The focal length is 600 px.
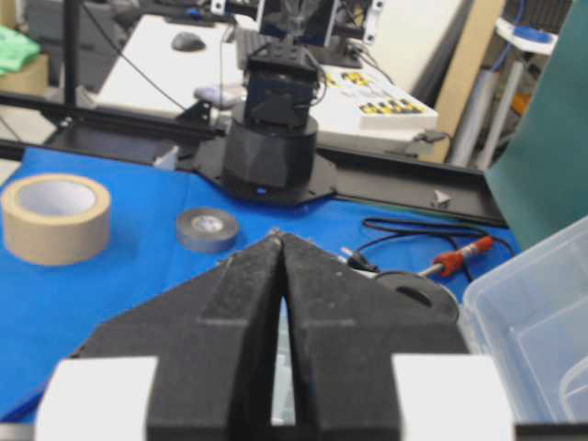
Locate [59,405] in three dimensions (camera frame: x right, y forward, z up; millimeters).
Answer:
(-30, 77, -23)

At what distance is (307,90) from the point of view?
27.69 inches

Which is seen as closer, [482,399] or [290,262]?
[482,399]

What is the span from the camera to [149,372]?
79mm

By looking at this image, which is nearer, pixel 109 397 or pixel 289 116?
pixel 109 397

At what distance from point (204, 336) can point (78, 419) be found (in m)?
0.021

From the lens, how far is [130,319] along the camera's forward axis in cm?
9.5

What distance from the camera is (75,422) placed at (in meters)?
0.077

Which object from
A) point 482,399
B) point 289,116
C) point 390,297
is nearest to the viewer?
point 482,399

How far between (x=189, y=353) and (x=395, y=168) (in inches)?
33.46

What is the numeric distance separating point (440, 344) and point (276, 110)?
0.661m

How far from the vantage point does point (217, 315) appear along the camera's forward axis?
97mm

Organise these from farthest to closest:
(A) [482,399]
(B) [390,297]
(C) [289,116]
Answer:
(C) [289,116] → (B) [390,297] → (A) [482,399]

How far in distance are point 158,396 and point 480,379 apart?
0.136 feet

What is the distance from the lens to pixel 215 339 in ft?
0.290

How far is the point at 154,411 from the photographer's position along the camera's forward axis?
0.077 m

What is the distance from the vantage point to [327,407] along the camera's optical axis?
7.4cm

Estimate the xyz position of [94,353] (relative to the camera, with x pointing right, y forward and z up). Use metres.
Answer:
(-0.027, 0.083, -0.017)

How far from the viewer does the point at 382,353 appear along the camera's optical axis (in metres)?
0.083

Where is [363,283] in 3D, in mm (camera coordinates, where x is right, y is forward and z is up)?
(14, 113, -10)

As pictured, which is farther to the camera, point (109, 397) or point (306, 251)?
point (306, 251)
